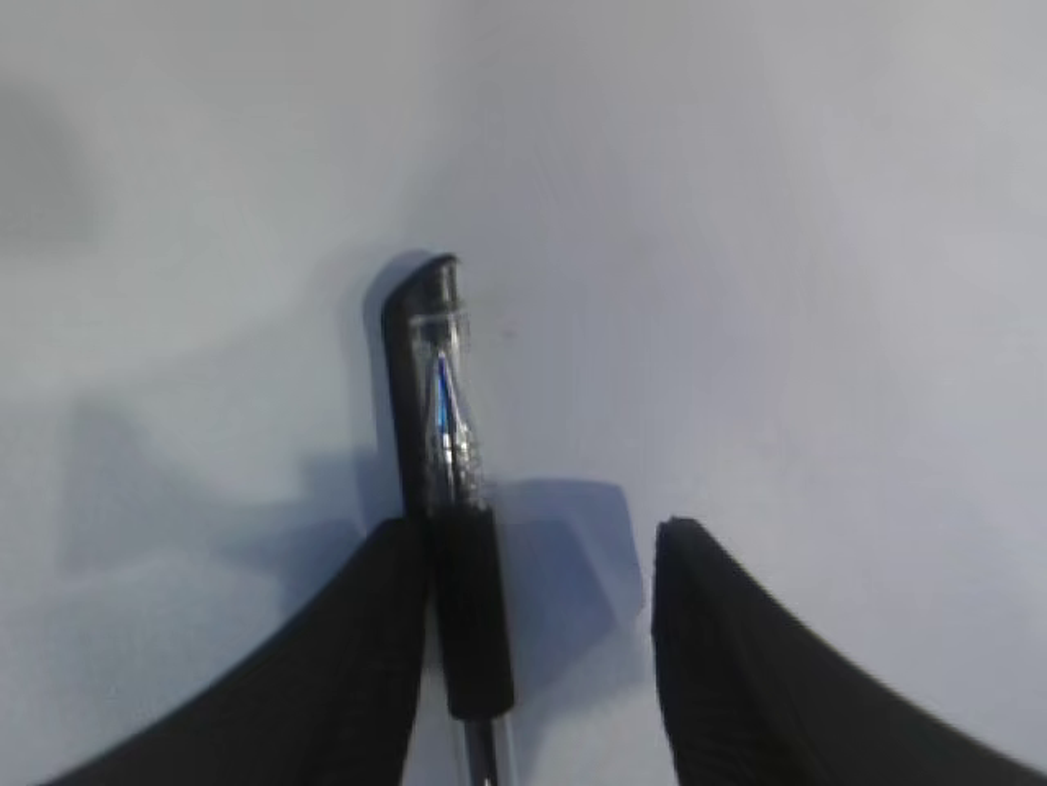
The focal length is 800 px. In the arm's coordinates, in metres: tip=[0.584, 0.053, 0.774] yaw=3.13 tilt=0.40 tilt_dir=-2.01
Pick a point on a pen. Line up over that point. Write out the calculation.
Pen: at (450, 493)
Where the gripper would land: (536, 572)
Error right in the image ≈ -0.014 m
Error up in the image ≈ 0.013 m
Image right, in the arm's axes = (cos(yaw), sin(yaw)) = (cos(3.13), sin(3.13)) = (-1.000, 0.012)
Image up, in the arm's axes = (-sin(yaw), cos(yaw)) = (-0.012, -1.000)
Move = error right × image right + error up × image up = -0.014 × (-1.000, 0.012) + 0.013 × (-0.012, -1.000) = (0.014, -0.013) m
New position = tip + move = (0.584, 0.053) + (0.014, -0.013) = (0.598, 0.040) m
Length of the move = √(0.014² + (-0.013)²) = 0.019 m
Lined up before moving (within 0.02 m)? 0.019 < 0.02, so yes
